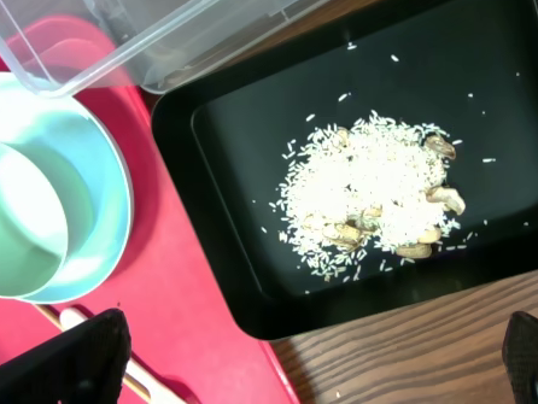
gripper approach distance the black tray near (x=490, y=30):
20.0 cm
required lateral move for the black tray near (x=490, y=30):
Right
